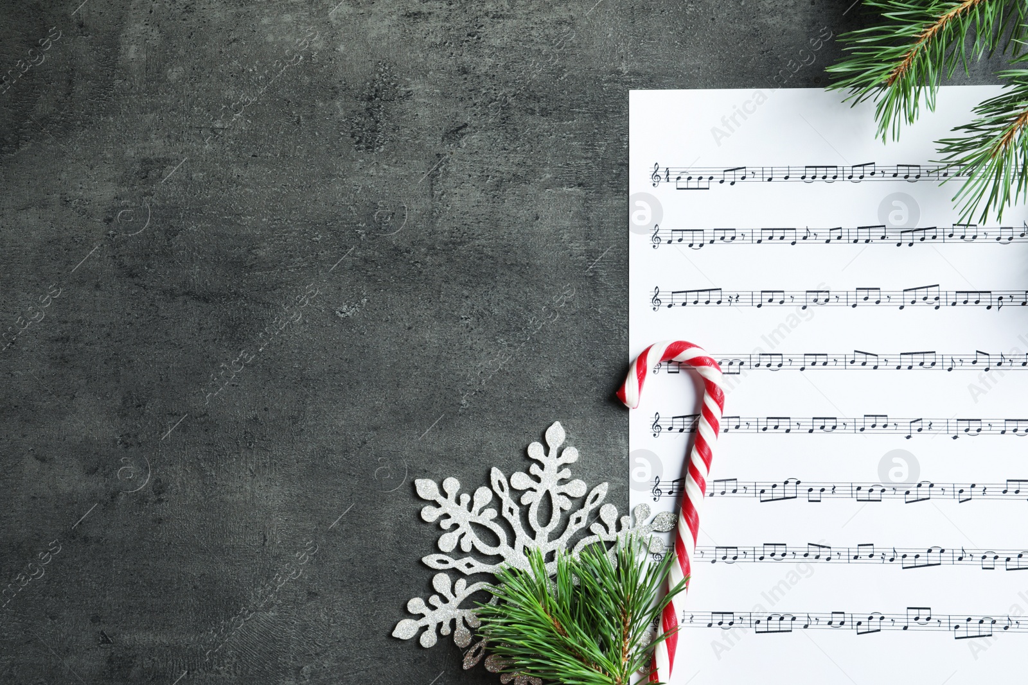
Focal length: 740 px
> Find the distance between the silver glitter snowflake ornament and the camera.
~31.2 cm.
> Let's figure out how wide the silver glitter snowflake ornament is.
~10.8 cm.
